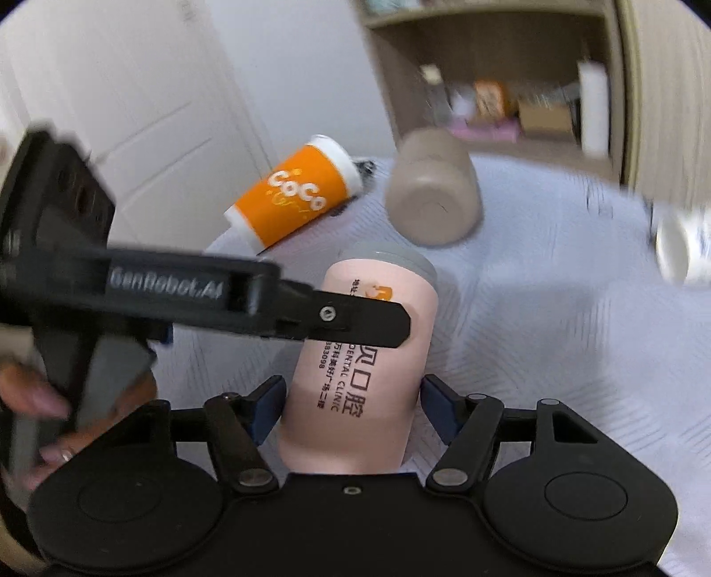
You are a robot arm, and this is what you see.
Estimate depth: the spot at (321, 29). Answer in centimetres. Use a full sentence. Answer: From the viewpoint of this photo, the spot at (321, 29) is 82.5 centimetres away.
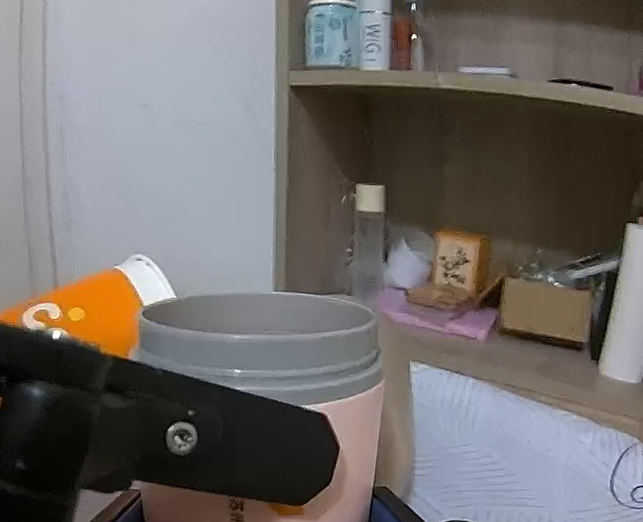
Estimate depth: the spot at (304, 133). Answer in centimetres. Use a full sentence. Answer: From the viewpoint of this photo, the spot at (304, 133) is 70.8 centimetres away.
